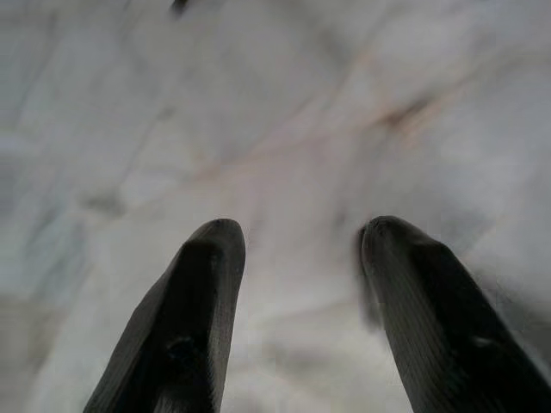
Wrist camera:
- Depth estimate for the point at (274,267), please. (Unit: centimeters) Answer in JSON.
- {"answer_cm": 71.3}
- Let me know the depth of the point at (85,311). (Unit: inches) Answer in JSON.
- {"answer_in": 31.8}
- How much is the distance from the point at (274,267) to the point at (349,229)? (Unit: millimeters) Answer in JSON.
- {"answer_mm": 169}
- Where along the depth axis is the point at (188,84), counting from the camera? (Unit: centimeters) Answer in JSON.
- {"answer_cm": 79.4}
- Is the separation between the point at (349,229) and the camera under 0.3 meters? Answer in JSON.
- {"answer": false}
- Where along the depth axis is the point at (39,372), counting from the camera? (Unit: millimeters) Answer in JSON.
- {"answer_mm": 824}
